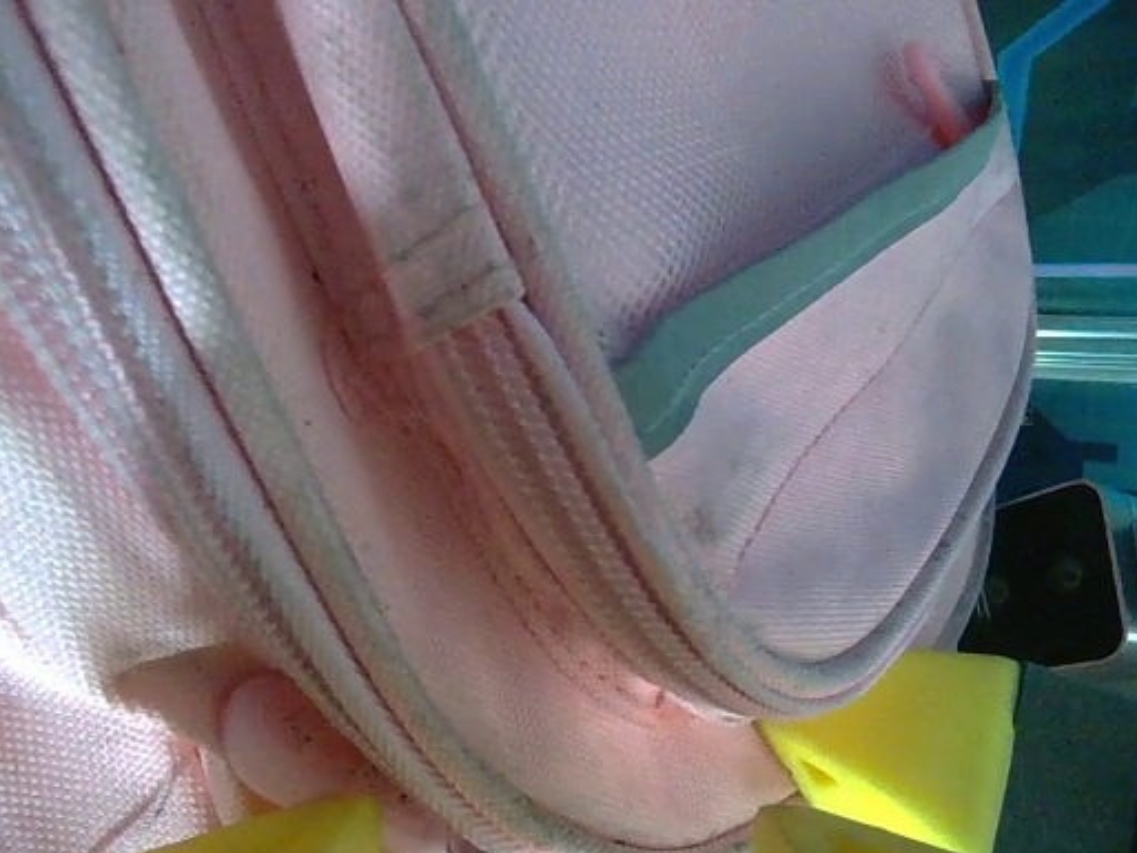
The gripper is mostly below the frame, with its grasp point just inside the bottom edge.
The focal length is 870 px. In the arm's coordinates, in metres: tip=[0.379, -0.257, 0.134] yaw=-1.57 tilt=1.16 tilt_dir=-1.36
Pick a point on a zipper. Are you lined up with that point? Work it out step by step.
Zipper: pixel (606, 610)
Going straight down, the gripper lands at: (528, 837)
Error right in the picture ≈ 0.011 m
Error up in the picture ≈ 0.023 m
Picture right, in the arm's axes = (cos(yaw), sin(yaw)) = (cos(-1.57), sin(-1.57)) = (0.001, -1.000)
Picture up, in the arm's axes = (-sin(yaw), cos(yaw)) = (1.000, 0.001)
Move = error right * picture right + error up * picture up = 0.011 * (0.001, -1.000) + 0.023 * (1.000, 0.001) = (0.023, -0.011) m
New position = tip + move = (0.379, -0.257) + (0.023, -0.011) = (0.402, -0.268) m
Distance to move = sqrt(0.023^2 + (-0.011)^2) = 0.025 m
Lined up (within 0.02 m)? 0.025 >= 0.02, so no
